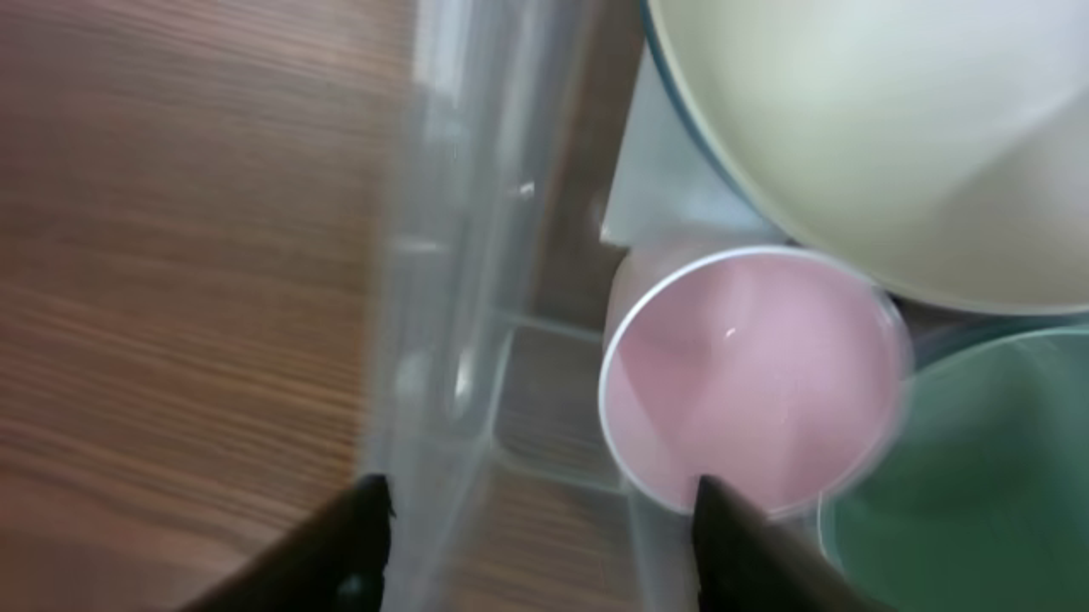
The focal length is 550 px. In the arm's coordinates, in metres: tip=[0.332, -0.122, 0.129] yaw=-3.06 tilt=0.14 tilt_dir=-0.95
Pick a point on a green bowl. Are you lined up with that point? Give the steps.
Green bowl: at (955, 534)
Where the gripper would land: (568, 279)
Gap right in the image ≈ 0.165 m
Gap up in the image ≈ -0.099 m
Image right, in the arm's axes = (cos(yaw), sin(yaw)) = (cos(-3.06), sin(-3.06)) = (-0.997, -0.082)
Image up, in the arm's axes = (-sin(yaw), cos(yaw)) = (0.082, -0.997)
Move = gap right × image right + gap up × image up = 0.165 × (-0.997, -0.082) + (-0.099) × (0.082, -0.997) = (-0.173, 0.085) m
Goal = tip + move = (0.332, -0.122) + (-0.173, 0.085) = (0.159, -0.037) m
Length of the move = √((-0.173)² + 0.085²) = 0.193 m
Lined up (within 0.02 m)? 0.193 ≥ 0.02, so no
